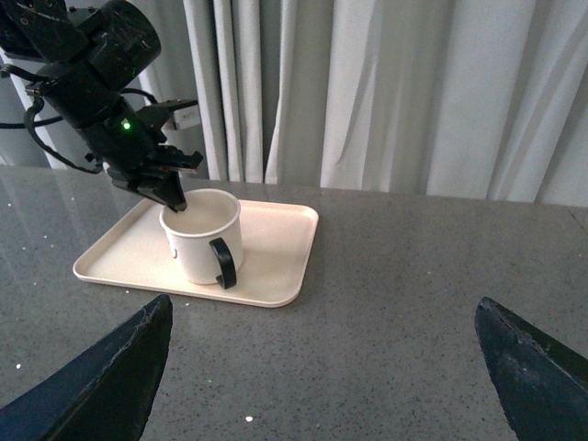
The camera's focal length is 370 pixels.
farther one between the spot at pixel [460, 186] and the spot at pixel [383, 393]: the spot at pixel [460, 186]
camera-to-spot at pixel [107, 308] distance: 42.6 cm
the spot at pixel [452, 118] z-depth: 56.0 cm
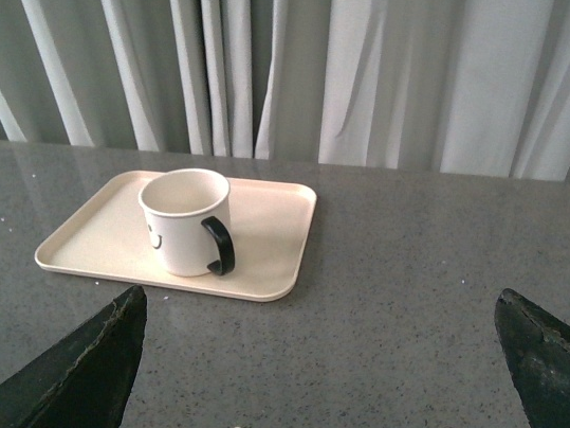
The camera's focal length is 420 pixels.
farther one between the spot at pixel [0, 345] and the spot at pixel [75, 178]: the spot at pixel [75, 178]
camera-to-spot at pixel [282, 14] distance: 55.4 cm
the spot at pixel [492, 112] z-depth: 57.0 cm
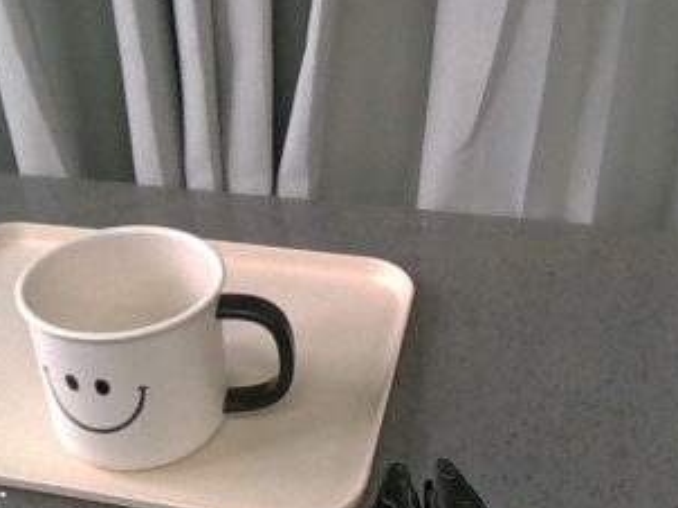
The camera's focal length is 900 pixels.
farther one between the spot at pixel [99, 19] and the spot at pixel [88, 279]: the spot at pixel [99, 19]
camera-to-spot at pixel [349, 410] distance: 46.3 cm
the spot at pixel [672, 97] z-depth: 59.6 cm
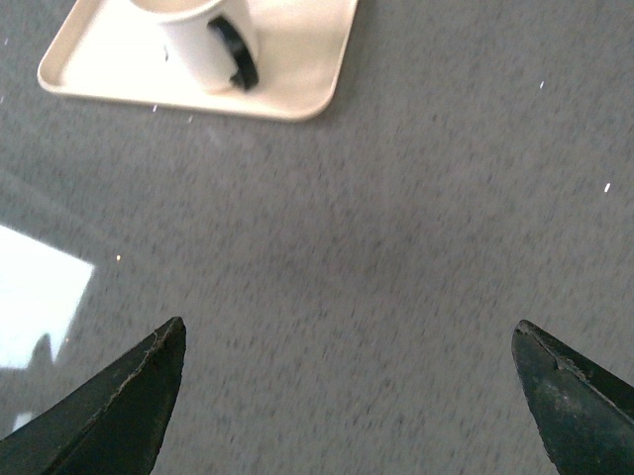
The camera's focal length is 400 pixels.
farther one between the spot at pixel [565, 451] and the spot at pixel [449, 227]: the spot at pixel [449, 227]
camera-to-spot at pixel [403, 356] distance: 26.5 cm
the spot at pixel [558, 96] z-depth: 33.1 cm
